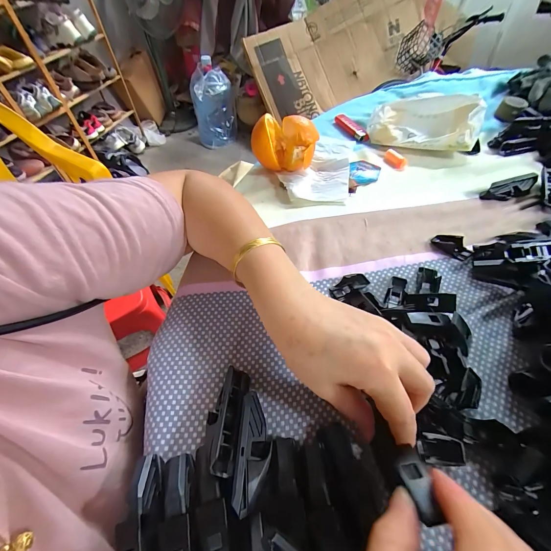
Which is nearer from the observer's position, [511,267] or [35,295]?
[35,295]

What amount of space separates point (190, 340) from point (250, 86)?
8.164 ft

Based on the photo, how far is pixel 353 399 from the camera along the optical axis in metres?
0.186

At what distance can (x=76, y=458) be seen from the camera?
0.188 m

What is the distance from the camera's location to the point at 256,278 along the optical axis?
0.214m

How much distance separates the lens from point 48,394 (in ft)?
0.580

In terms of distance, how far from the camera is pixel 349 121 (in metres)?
0.483

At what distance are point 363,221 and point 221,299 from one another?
19.3cm

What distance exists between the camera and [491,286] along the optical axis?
275mm

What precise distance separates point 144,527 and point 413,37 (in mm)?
2396

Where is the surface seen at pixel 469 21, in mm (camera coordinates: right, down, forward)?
(1178, -1547, 1670)

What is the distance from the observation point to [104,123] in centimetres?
183.9

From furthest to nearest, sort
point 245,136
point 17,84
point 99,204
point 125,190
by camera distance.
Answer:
point 245,136
point 17,84
point 125,190
point 99,204

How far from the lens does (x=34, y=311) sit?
0.574 ft

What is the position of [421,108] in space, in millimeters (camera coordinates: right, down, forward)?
(228, -261, 428)

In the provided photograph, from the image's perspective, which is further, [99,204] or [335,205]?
[335,205]

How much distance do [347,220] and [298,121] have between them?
154 millimetres

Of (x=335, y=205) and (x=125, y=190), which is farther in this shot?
(x=335, y=205)

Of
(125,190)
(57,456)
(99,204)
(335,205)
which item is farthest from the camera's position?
(335,205)

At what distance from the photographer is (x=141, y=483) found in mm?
183

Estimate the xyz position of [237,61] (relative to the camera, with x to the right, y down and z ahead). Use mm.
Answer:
(-294, -1662, 2130)

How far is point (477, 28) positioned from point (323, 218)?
7.399 feet

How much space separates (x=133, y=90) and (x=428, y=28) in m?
2.080
